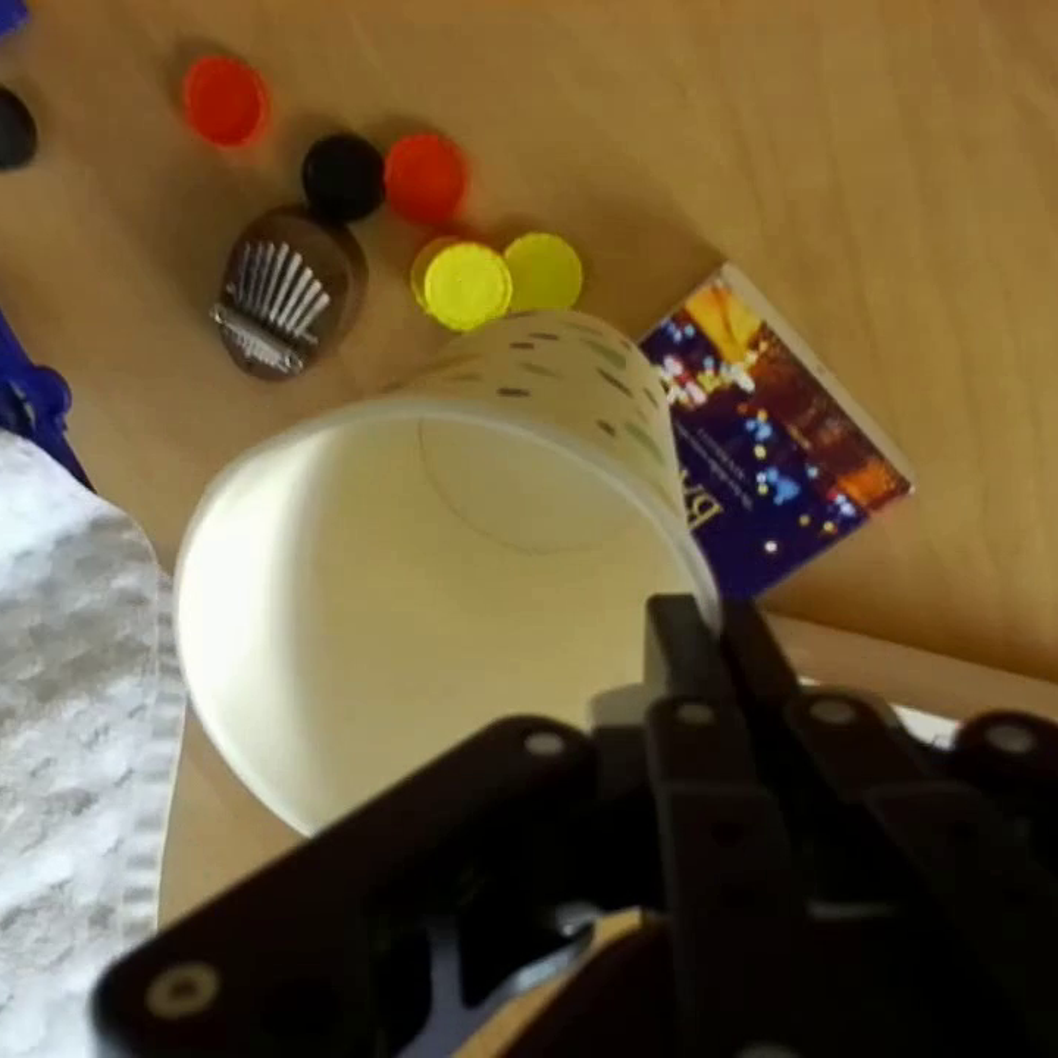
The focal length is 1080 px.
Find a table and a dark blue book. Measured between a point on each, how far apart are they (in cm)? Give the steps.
Table: pixel (1038, 368), depth: about 37.7 cm
Dark blue book: pixel (766, 448), depth: about 39.0 cm
Offset across the image: about 9.6 cm
Depth offset = 39.0 - 37.7 = 1.3 cm
Straight-line distance = sqrt(offset across the image^2 + depth offset^2) = sqrt(9.6^2 + 1.3^2) = 9.7 cm
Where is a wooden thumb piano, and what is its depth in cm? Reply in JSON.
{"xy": [291, 296], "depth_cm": 41.2}
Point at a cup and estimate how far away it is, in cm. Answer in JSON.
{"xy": [419, 631], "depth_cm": 22.1}
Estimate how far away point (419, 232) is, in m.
0.411
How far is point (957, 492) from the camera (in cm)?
40.1
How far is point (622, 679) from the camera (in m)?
0.215
